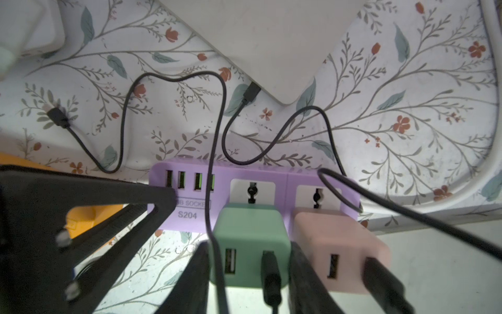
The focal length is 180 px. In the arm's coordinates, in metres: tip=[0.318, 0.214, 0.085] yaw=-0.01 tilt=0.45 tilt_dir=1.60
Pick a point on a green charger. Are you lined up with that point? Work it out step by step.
Green charger: pixel (249, 231)
Spot straight below the gripper: (249, 254)
Gap right in the picture ≈ 0.000 m
Gap up in the picture ≈ 0.014 m
Picture right, in the arm's axes = (cos(yaw), sin(yaw)) = (cos(-0.01), sin(-0.01)) = (1.000, -0.010)
Picture up, in the arm's axes = (-sin(yaw), cos(yaw)) = (0.010, 1.000)
Move = gap right · picture right + gap up · picture up = 0.000 · (1.000, -0.010) + 0.014 · (0.010, 1.000) = (0.000, 0.014) m
Goal = tip + move = (0.318, 0.214) + (0.000, 0.014) = (0.318, 0.228) m
Length of the move = √(0.000² + 0.014²) = 0.014 m
Lined up (within 0.02 m)? 0.014 < 0.02, so yes
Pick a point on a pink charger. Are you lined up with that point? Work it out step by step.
Pink charger: pixel (336, 244)
Spot straight below the gripper: (249, 254)
Gap right in the picture ≈ 0.047 m
Gap up in the picture ≈ 0.006 m
Picture right, in the arm's axes = (cos(yaw), sin(yaw)) = (cos(-0.01), sin(-0.01)) = (1.000, -0.010)
Picture up, in the arm's axes = (-sin(yaw), cos(yaw)) = (0.010, 1.000)
Move = gap right · picture right + gap up · picture up = 0.047 · (1.000, -0.010) + 0.006 · (0.010, 1.000) = (0.047, 0.006) m
Goal = tip + move = (0.318, 0.214) + (0.047, 0.006) = (0.365, 0.220) m
Length of the move = √(0.047² + 0.006²) = 0.047 m
Lined up (within 0.02 m)? 0.047 ≥ 0.02, so no
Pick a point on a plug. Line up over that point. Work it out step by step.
Plug: pixel (251, 94)
Spot straight below the gripper: (249, 254)
Gap right in the picture ≈ -0.001 m
Gap up in the picture ≈ 0.099 m
Picture right, in the arm's axes = (cos(yaw), sin(yaw)) = (cos(-0.01), sin(-0.01)) = (1.000, -0.010)
Picture up, in the arm's axes = (-sin(yaw), cos(yaw)) = (0.010, 1.000)
Move = gap right · picture right + gap up · picture up = -0.001 · (1.000, -0.010) + 0.099 · (0.010, 1.000) = (0.000, 0.099) m
Goal = tip + move = (0.318, 0.214) + (0.000, 0.099) = (0.318, 0.313) m
Length of the move = √(0.000² + 0.099²) = 0.099 m
Lined up before the move (within 0.02 m)? 0.099 ≥ 0.02, so no
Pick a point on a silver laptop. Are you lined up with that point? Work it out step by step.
Silver laptop: pixel (266, 40)
Spot straight below the gripper: (249, 254)
Gap right in the picture ≈ 0.012 m
Gap up in the picture ≈ 0.139 m
Picture right, in the arm's axes = (cos(yaw), sin(yaw)) = (cos(-0.01), sin(-0.01)) = (1.000, -0.010)
Picture up, in the arm's axes = (-sin(yaw), cos(yaw)) = (0.010, 1.000)
Move = gap right · picture right + gap up · picture up = 0.012 · (1.000, -0.010) + 0.139 · (0.010, 1.000) = (0.013, 0.139) m
Goal = tip + move = (0.318, 0.214) + (0.013, 0.139) = (0.331, 0.353) m
Length of the move = √(0.013² + 0.139²) = 0.140 m
Lined up (within 0.02 m)? 0.140 ≥ 0.02, so no
